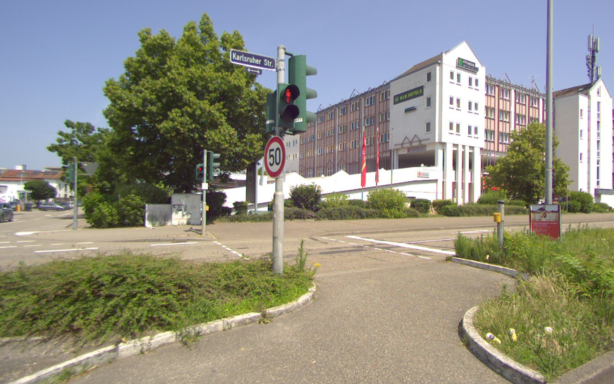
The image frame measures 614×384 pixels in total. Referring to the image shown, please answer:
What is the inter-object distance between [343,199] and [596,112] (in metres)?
52.9

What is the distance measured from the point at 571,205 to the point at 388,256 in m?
37.9

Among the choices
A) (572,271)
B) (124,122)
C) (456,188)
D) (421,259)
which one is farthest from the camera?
(456,188)

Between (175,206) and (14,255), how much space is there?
25.8 ft

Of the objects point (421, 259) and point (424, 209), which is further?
point (424, 209)

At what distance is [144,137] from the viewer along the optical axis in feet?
59.0

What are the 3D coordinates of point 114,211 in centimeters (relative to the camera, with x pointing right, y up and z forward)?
(-944, -90, 1698)

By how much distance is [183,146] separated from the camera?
15.6 m

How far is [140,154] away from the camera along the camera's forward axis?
56.2 ft

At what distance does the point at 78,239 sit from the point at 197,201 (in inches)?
213

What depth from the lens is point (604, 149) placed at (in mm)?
52871

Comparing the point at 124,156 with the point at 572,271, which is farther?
the point at 124,156

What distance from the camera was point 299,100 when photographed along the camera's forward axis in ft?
16.2

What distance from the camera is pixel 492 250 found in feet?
23.9

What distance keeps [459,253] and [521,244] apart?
134cm

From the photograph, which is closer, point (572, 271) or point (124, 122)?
point (572, 271)

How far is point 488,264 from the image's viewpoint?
7.05m

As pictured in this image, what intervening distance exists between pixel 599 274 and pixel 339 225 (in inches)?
532

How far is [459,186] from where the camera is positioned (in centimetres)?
4033

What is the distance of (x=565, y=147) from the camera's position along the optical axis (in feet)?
161

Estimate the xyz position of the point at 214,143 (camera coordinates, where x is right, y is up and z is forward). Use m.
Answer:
(-4.13, 2.10, 15.32)

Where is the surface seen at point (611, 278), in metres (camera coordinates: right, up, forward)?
(3.90, -1.07, 4.23)

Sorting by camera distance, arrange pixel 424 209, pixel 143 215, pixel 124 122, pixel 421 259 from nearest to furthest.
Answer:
pixel 421 259 → pixel 143 215 → pixel 124 122 → pixel 424 209
